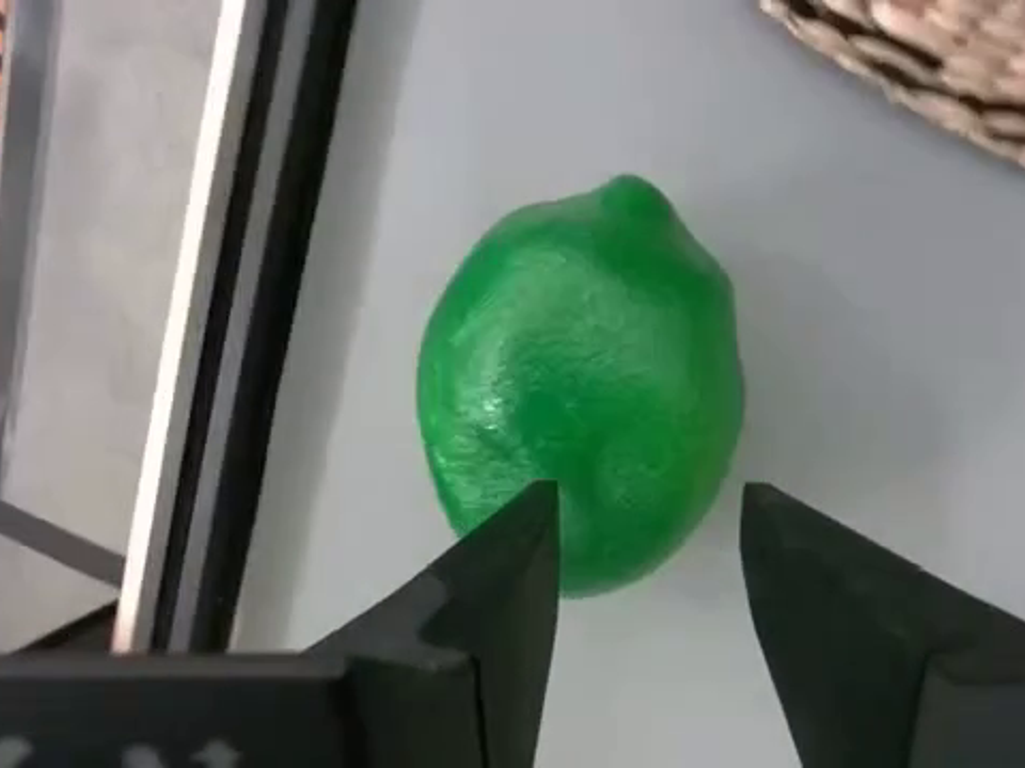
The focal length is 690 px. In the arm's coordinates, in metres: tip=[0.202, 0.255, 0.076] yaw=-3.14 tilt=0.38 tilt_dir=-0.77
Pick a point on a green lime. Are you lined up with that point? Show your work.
Green lime: at (581, 385)
Going straight down, the gripper lands at: (668, 490)
Gap right in the image ≈ -0.014 m
Gap up in the image ≈ 0.019 m
Image right, in the arm's axes = (cos(yaw), sin(yaw)) = (cos(-3.14), sin(-3.14)) = (-1.000, -0.002)
Image up, in the arm's axes = (-sin(yaw), cos(yaw)) = (0.002, -1.000)
Move = gap right × image right + gap up × image up = -0.014 × (-1.000, -0.002) + 0.019 × (0.002, -1.000) = (0.014, -0.019) m
Goal = tip + move = (0.202, 0.255) + (0.014, -0.019) = (0.216, 0.236) m
Distance to move = √(0.014² + (-0.019)²) = 0.024 m
Lined up (within 0.02 m)? 0.024 ≥ 0.02, so no
